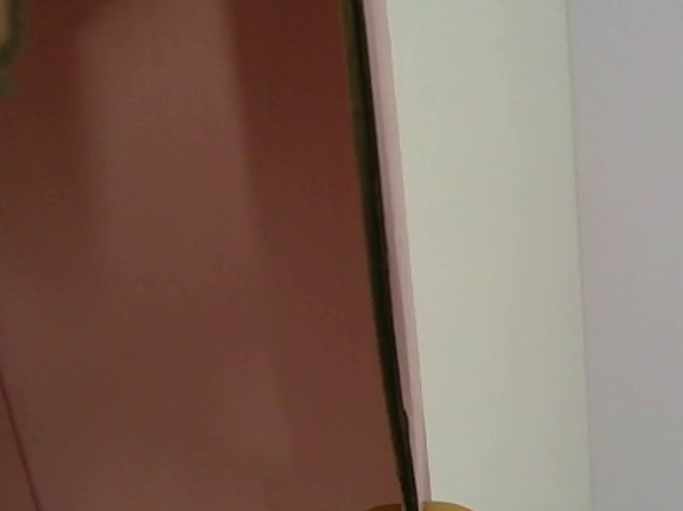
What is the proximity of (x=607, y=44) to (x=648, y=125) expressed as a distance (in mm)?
66

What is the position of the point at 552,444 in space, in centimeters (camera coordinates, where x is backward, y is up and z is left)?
(-48.8, -14.6, -16.2)

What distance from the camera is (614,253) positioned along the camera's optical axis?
50.5 centimetres

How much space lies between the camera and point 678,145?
0.459 m

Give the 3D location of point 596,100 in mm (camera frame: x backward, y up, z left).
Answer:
(-488, 118, -193)

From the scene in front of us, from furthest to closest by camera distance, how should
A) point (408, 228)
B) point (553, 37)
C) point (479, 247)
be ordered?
1. point (553, 37)
2. point (479, 247)
3. point (408, 228)

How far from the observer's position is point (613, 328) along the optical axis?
1.702 ft

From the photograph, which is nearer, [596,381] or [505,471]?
[505,471]

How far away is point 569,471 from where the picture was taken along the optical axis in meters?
0.522

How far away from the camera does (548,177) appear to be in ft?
1.519

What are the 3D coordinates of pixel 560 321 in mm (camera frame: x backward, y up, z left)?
(-494, -51, -169)

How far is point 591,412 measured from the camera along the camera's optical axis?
54.6 centimetres

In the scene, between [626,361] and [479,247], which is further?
[626,361]

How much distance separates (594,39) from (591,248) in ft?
0.523

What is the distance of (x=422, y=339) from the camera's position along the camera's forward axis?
310mm

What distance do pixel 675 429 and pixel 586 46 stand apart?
31.0 centimetres

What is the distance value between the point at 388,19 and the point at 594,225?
30.7cm

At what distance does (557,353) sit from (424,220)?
0.236m

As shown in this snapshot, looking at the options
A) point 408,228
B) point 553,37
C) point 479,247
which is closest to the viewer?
point 408,228

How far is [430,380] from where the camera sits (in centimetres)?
32.1

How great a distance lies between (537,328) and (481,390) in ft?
0.331

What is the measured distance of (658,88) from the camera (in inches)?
18.07

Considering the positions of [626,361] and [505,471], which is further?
[626,361]
